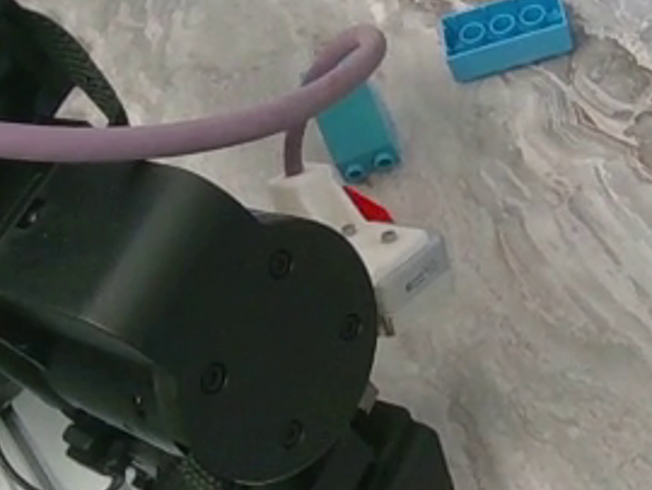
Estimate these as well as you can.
The camera is separated from the spot at [431, 208] by 461 mm.
The depth of the spot at [452, 474] is 387 mm.
Between the spot at [404, 143] and the spot at [160, 336], the one more in the foreground is the spot at [160, 336].
